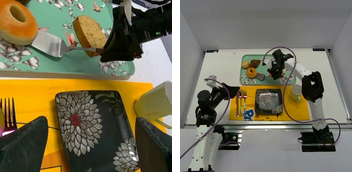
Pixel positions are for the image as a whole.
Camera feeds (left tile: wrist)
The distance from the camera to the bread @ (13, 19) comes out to 38.5 centimetres.
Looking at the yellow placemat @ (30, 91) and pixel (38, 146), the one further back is the yellow placemat @ (30, 91).
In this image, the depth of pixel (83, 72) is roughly 49.3 centimetres.
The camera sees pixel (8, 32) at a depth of 37.6 centimetres.
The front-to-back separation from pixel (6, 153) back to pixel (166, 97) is 38.2 centimetres.
